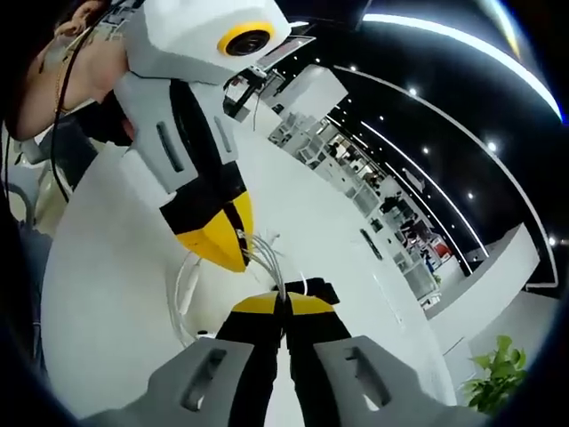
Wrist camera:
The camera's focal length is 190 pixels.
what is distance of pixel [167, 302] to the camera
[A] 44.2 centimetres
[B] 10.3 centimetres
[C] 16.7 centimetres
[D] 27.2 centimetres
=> [B]
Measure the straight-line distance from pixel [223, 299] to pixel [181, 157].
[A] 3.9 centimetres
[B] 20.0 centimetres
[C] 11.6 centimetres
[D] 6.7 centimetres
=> [C]
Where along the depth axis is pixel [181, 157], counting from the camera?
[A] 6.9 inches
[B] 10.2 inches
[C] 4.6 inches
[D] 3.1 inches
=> [D]
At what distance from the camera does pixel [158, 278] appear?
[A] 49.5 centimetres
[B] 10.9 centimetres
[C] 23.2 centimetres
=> [B]
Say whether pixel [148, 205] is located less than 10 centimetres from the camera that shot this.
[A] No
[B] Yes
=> [A]
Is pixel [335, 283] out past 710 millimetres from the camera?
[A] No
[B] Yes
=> [A]
